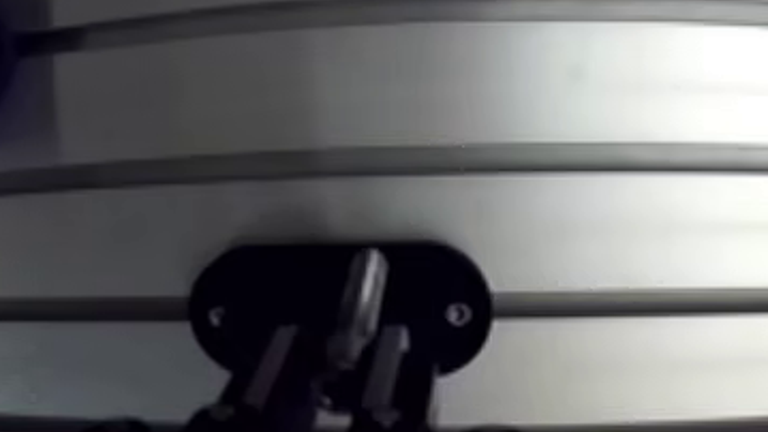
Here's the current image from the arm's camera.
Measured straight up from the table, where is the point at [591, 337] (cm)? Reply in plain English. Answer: It's 0.0 cm up.
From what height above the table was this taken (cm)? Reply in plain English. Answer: The camera is at 26.7 cm.
